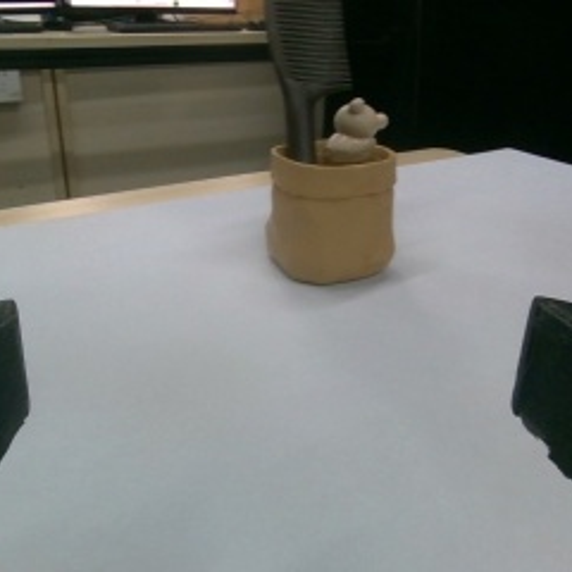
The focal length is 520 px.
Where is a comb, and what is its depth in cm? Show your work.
Position in the image: (306, 36)
Edge pixels: (280, 82), (349, 73)
Size in the image = √((349 - 280)² + (82 - 73)²) = 70 px
Physical size ≈ 4.6 cm
Distance = focal length × physical size / size in the image = 520 × 4.6 / 70 = 34.2 cm
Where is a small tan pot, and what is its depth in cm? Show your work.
Position in the image: (330, 244)
Edge pixels: (270, 214), (392, 214)
Size in the image = 392 - 270 = 122 px
Physical size ≈ 7.5 cm
Distance = focal length × physical size / size in the image = 520 × 7.5 / 122 = 32.0 cm
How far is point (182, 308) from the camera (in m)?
0.302
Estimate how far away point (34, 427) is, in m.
0.217
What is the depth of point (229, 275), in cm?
33.9
